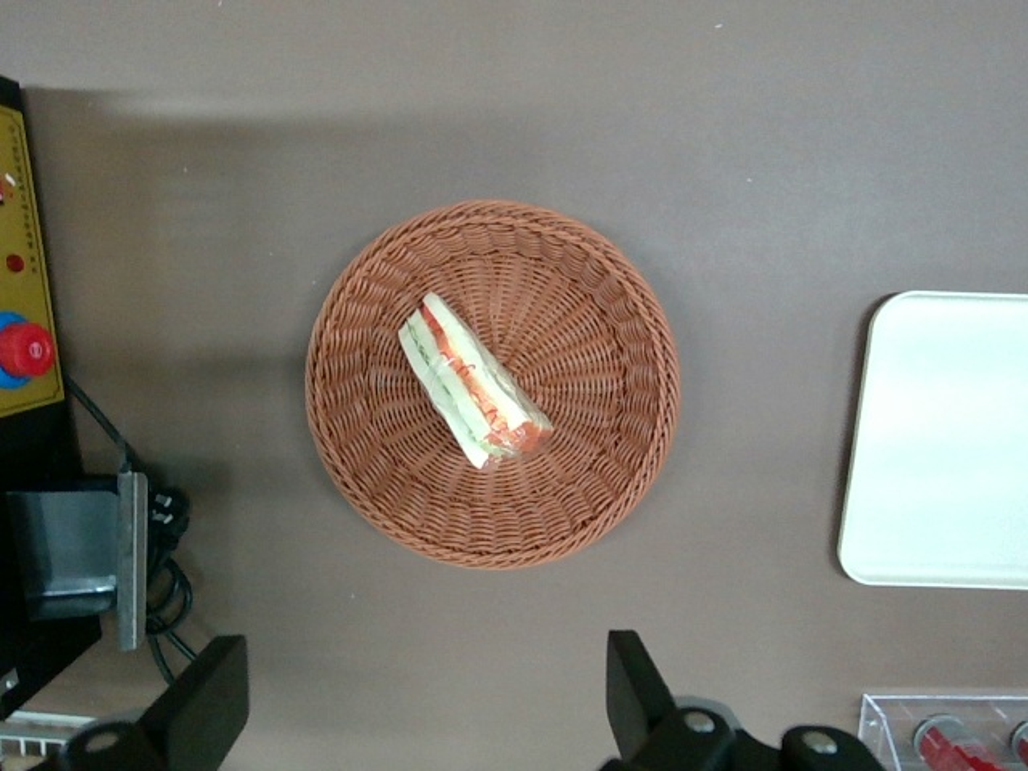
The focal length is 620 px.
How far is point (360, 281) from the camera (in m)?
0.477
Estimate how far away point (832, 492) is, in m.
0.558
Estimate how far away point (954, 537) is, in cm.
56.1
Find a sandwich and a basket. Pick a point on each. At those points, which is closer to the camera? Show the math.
Sandwich: at (471, 379), depth ≈ 44.2 cm
Basket: at (620, 466), depth ≈ 51.8 cm
Comparison: 44.2 < 51.8
Closer: sandwich
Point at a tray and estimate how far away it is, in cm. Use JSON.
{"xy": [948, 432], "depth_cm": 54.2}
